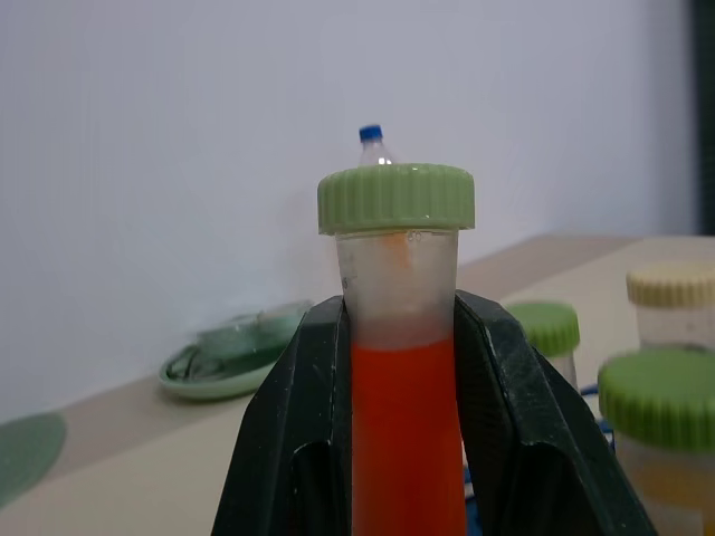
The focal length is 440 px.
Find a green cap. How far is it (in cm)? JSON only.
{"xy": [398, 195], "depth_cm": 8.0}
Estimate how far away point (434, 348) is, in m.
0.087
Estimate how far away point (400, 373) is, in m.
0.087
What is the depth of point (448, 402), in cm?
9.0
